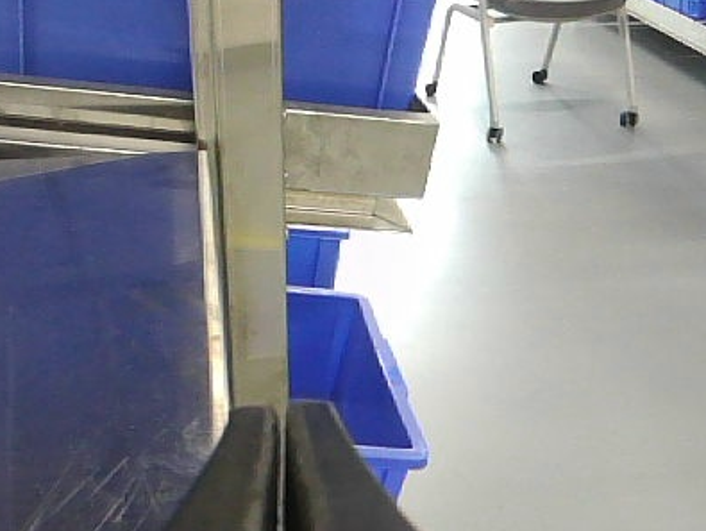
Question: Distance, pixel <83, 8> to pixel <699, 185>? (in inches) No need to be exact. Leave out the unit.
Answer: 88

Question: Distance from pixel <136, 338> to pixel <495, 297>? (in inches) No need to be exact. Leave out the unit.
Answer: 66

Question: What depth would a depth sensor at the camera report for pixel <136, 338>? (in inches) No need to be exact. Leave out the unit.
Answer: 16

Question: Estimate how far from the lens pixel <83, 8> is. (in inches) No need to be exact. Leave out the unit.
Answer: 26

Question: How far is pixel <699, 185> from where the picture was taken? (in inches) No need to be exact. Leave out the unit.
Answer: 101

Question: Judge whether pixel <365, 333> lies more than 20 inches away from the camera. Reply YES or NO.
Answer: YES

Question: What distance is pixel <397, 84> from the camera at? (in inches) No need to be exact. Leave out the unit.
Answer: 29

